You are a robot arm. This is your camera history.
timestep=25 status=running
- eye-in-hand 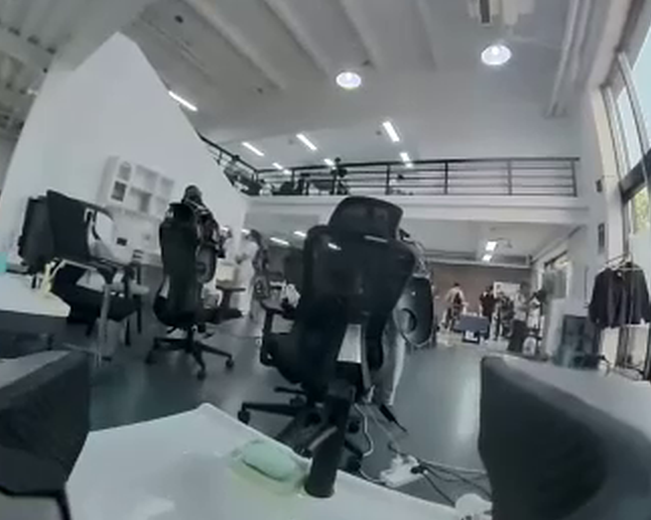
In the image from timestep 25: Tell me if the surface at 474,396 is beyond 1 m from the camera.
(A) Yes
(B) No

(A) Yes

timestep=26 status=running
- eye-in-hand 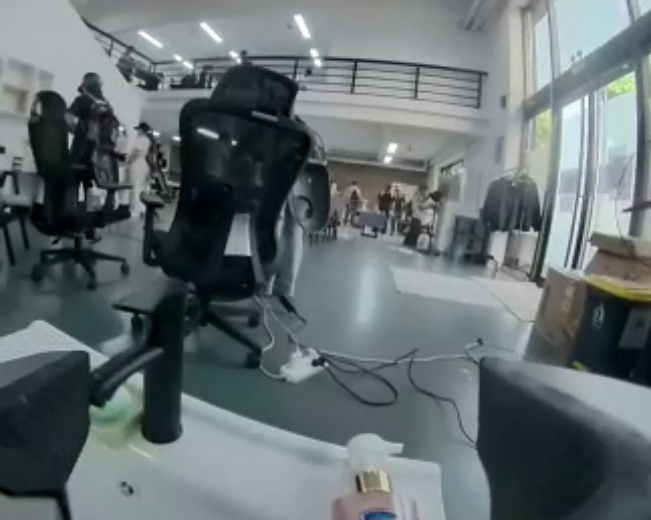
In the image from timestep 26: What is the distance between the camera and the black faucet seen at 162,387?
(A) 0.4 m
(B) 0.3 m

(B) 0.3 m

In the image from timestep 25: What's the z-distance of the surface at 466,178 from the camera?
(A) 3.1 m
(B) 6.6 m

(B) 6.6 m

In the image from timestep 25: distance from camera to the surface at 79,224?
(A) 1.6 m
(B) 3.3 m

(A) 1.6 m

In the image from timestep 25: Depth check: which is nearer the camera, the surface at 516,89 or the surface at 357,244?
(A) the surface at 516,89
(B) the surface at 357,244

(B) the surface at 357,244

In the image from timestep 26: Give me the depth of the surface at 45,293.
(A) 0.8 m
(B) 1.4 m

(B) 1.4 m

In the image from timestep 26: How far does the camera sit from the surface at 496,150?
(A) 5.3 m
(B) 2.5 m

(A) 5.3 m

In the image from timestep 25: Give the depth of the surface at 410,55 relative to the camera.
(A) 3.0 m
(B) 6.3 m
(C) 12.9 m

(B) 6.3 m

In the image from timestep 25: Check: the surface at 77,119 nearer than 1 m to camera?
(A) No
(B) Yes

(A) No

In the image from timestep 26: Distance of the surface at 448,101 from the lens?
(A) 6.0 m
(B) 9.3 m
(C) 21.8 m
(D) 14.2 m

(A) 6.0 m

